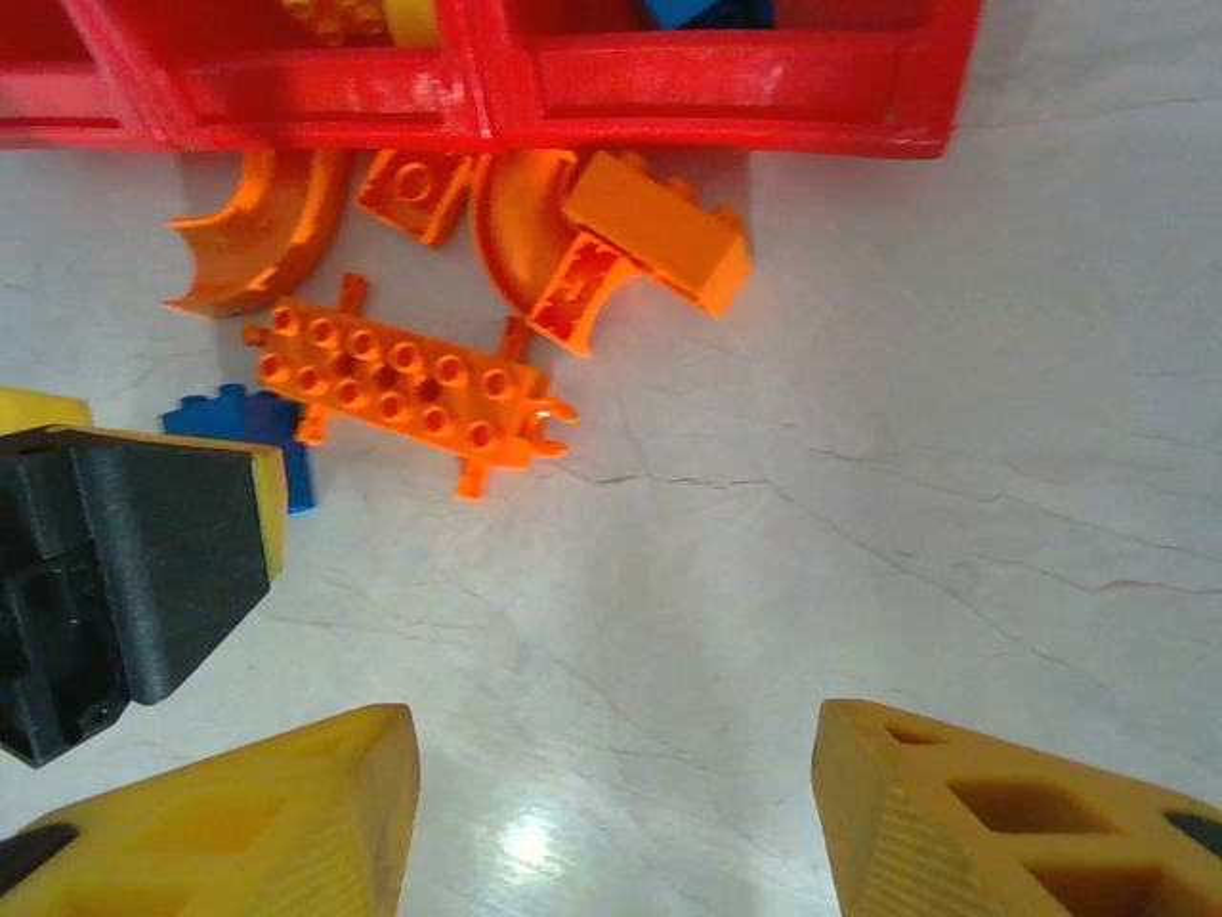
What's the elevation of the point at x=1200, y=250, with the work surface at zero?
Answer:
0.0 cm.
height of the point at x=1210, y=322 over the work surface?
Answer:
0.0 cm.
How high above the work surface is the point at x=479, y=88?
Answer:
4.4 cm.
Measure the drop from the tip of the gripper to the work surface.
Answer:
13.4 cm.
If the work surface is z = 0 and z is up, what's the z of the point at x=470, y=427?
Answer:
2.2 cm.
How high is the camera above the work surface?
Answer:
22.4 cm.
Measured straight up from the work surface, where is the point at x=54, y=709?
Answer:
11.2 cm.
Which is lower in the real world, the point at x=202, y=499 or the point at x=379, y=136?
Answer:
The point at x=379, y=136.
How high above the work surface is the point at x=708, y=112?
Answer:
3.6 cm.
